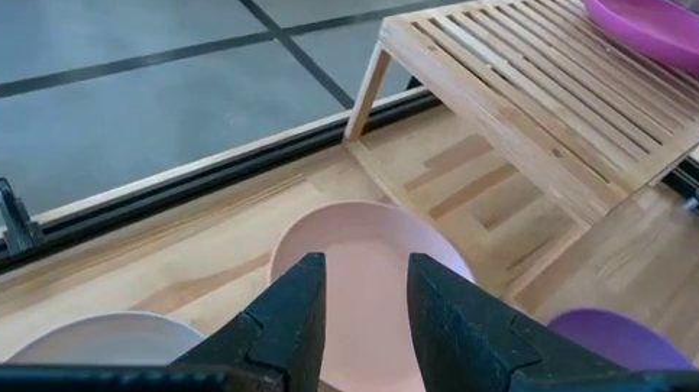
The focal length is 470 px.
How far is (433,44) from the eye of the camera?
43.1cm

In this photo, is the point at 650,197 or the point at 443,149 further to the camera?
the point at 650,197

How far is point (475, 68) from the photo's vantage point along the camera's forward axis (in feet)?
1.375

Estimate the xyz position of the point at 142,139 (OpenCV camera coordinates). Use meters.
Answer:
(-0.716, -0.195, 1.586)

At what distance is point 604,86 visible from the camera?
0.460 m

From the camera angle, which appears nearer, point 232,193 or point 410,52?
point 410,52

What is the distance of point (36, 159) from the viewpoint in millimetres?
1416

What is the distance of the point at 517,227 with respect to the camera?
55.1 centimetres

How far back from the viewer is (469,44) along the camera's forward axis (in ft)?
1.468

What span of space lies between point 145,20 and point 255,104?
0.702 metres

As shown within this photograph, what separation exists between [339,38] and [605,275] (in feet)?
6.742

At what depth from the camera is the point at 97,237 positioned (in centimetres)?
40.0

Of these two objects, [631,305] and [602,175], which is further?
[631,305]

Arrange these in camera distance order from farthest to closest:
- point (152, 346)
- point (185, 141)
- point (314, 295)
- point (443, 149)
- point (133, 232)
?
point (185, 141) > point (443, 149) > point (133, 232) > point (152, 346) > point (314, 295)

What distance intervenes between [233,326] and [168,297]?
1.148 feet

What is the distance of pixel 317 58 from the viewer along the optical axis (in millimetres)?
2192

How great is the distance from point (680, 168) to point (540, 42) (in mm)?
380

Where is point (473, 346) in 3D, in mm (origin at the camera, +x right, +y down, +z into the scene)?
(19, 23, 71)

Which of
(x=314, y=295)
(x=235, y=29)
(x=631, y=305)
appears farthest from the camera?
(x=235, y=29)

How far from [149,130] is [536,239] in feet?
4.725

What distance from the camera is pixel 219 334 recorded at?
6.5cm

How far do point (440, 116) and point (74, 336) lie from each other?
19.95 inches

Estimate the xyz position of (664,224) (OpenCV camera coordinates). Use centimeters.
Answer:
(41.5, 3.8, 63.0)
